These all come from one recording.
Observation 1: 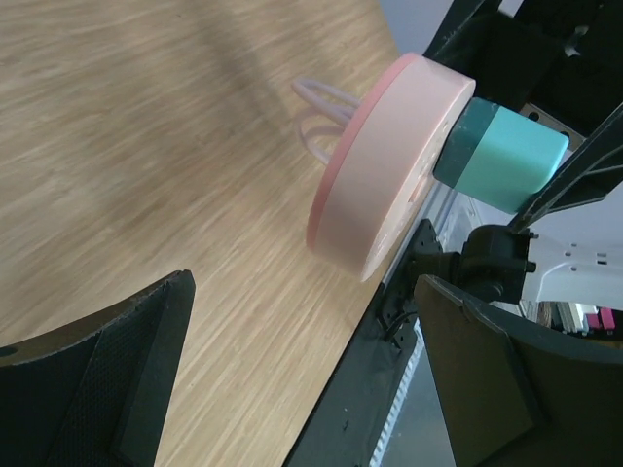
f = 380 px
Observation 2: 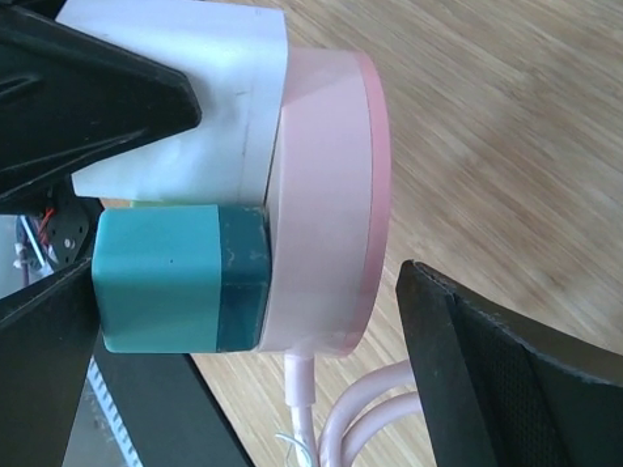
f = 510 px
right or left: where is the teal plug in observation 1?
right
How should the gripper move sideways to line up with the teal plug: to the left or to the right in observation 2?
left
